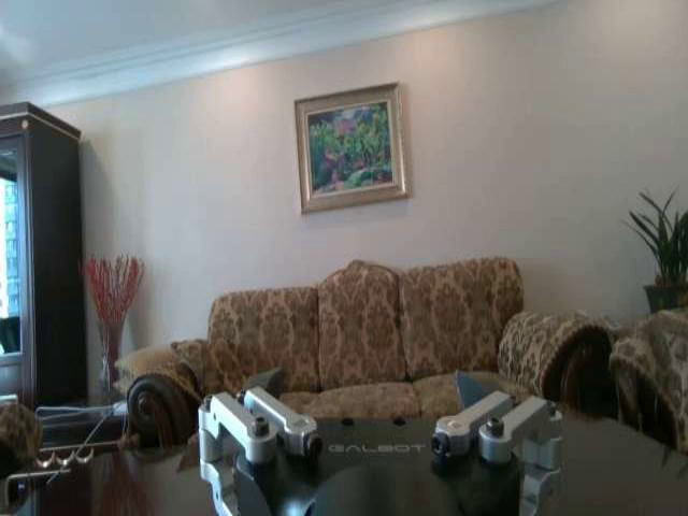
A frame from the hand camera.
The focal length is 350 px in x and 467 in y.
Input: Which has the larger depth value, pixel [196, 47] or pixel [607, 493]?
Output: pixel [196, 47]
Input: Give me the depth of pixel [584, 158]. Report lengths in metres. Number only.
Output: 2.43
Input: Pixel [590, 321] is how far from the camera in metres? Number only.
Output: 1.50
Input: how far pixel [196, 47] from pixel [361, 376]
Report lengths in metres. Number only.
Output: 2.33
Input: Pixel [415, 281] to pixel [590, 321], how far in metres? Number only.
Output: 0.96
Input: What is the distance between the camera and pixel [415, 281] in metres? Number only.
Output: 2.23
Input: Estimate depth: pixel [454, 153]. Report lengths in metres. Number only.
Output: 2.53
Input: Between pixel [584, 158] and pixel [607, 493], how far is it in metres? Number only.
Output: 2.33
